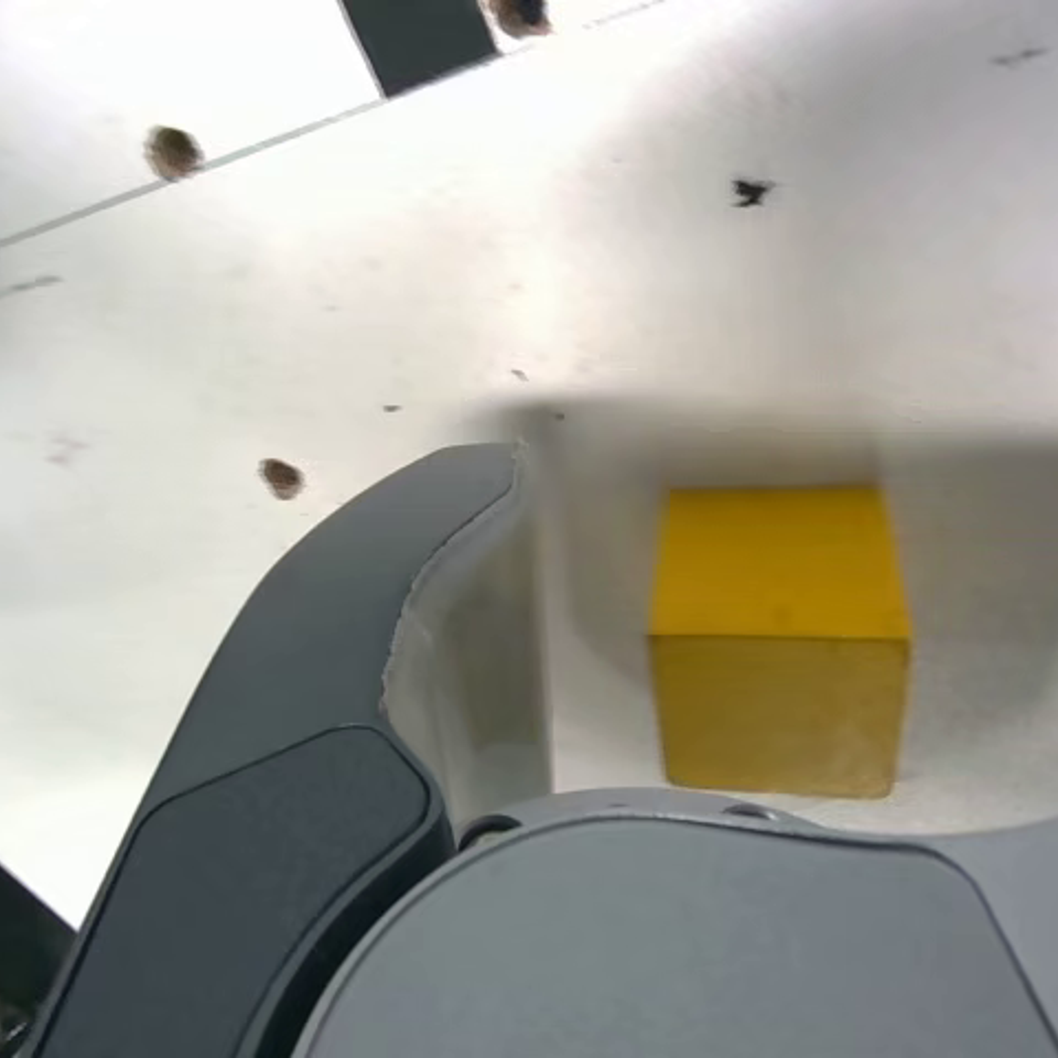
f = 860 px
Q1. When shrinking the frame from the left edge only, which survives the crop longest, the yellow cube @ (781, 633) or the black strip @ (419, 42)?
A1. the yellow cube

Q2. If this photo were mirrored horizontally, which would appear on the left, the yellow cube @ (781, 633) or the black strip?
A2. the yellow cube

